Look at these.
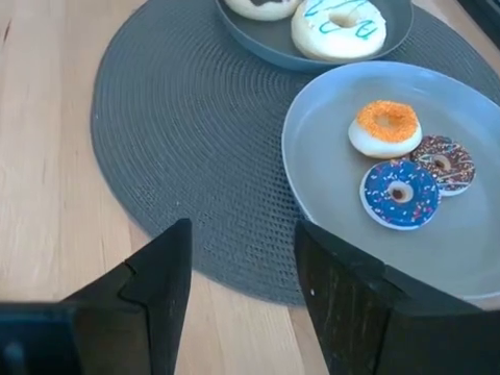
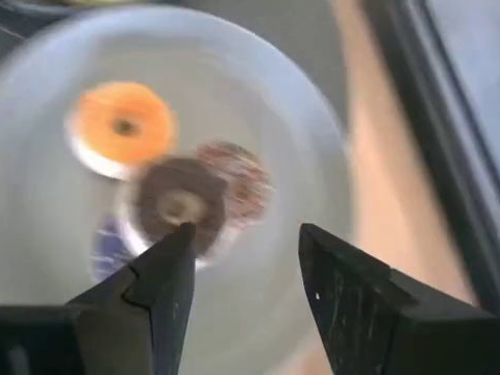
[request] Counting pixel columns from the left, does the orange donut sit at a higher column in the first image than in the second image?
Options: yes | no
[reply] yes
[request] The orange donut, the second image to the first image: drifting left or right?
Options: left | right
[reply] right
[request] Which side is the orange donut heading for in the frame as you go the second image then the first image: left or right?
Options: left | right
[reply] right
